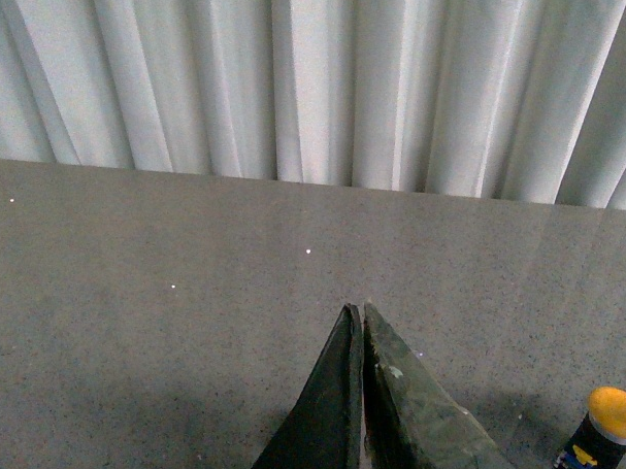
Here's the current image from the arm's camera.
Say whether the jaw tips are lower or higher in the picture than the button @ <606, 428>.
higher
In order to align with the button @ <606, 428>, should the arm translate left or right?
right
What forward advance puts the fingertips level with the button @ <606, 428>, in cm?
7.7cm
